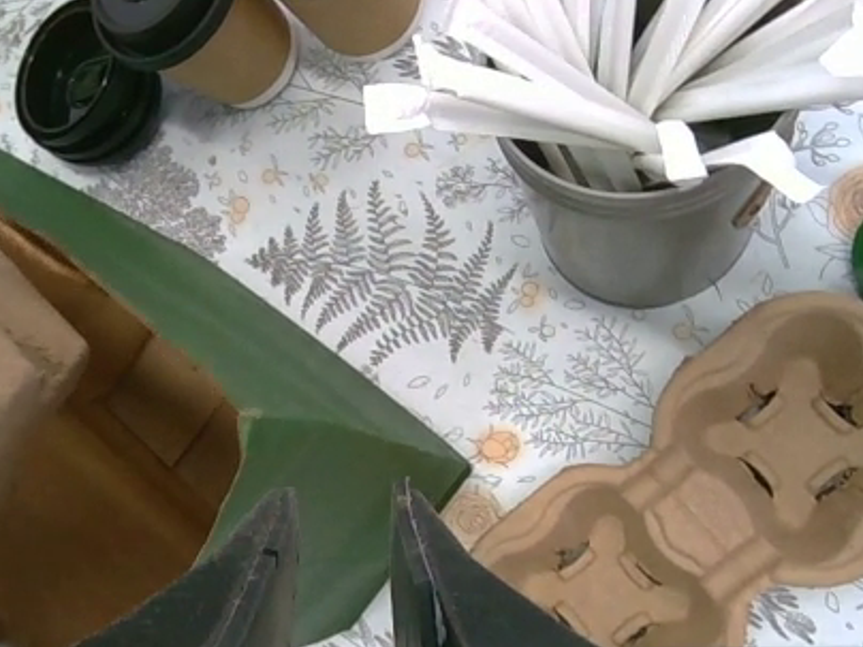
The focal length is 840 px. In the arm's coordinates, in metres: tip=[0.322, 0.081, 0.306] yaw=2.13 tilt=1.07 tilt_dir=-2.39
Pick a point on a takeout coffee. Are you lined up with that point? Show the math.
Takeout coffee: at (182, 16)
Spot straight below the gripper: (528, 526)
Error right in the picture ≈ -0.152 m
Error up in the picture ≈ 0.246 m
Picture right, in the arm's axes = (cos(yaw), sin(yaw)) = (cos(2.13), sin(2.13)) = (-0.531, 0.848)
Picture up, in the arm's axes = (-sin(yaw), cos(yaw)) = (-0.848, -0.531)
Move = error right * picture right + error up * picture up = -0.152 * (-0.531, 0.848) + 0.246 * (-0.848, -0.531) = (-0.128, -0.260) m
Target = tip + move = (0.322, 0.081) + (-0.128, -0.260) = (0.194, -0.179) m
Length of the move = sqrt((-0.128)^2 + (-0.260)^2) = 0.290 m
Lined up (within 0.02 m)? 0.290 >= 0.02, so no
